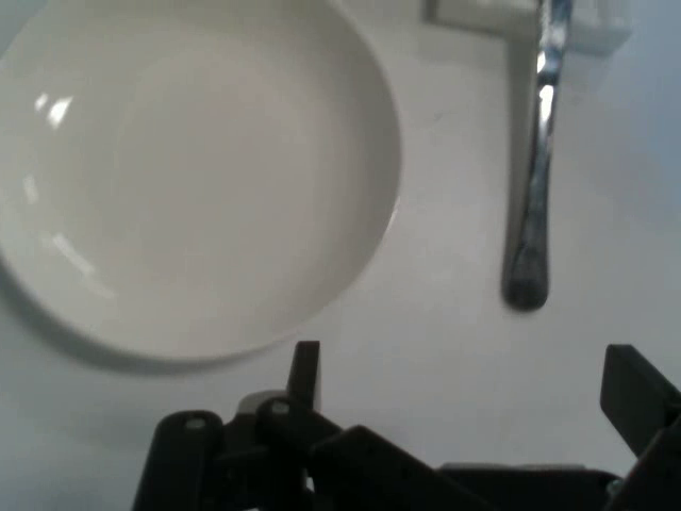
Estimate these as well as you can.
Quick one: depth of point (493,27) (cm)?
33.7 cm

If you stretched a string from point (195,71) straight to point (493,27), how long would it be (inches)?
6.1 in

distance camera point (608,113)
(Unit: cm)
34.8 cm

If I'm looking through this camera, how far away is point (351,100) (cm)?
30.4 cm

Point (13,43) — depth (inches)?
10.8 in

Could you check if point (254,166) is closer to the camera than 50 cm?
yes

